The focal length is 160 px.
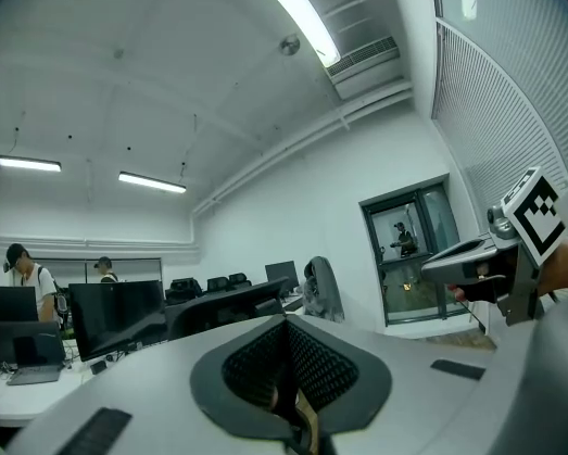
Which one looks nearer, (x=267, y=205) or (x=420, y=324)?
(x=420, y=324)

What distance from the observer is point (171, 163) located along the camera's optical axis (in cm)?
272.4

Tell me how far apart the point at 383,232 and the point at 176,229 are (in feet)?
14.40

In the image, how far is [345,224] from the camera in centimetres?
215.6

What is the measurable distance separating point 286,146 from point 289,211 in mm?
1027

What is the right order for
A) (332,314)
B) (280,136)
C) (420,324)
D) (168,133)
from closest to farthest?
(332,314), (420,324), (168,133), (280,136)

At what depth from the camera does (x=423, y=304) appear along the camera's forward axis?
1.75 m

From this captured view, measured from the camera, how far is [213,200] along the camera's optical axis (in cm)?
346.5

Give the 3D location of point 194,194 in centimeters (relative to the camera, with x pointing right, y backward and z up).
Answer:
(-230.6, -390.7, 85.9)

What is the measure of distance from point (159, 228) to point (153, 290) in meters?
3.22

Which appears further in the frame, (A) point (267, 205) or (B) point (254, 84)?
(A) point (267, 205)

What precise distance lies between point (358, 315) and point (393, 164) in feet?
6.68

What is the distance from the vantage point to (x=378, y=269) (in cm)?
204.7

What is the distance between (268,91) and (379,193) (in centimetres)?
202.6

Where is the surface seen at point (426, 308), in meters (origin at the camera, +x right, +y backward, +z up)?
(1.990, -1.706, -1.121)

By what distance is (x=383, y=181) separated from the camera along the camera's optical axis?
6.195 feet

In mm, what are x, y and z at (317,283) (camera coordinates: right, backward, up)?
(291, -1350, -488)

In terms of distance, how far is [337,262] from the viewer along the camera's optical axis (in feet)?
7.16

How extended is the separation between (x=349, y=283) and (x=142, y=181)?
354.1 centimetres

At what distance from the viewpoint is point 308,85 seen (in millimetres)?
1859

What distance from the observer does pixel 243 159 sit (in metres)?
3.23

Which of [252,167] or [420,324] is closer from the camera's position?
[420,324]

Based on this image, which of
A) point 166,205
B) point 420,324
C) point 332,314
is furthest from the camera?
point 166,205
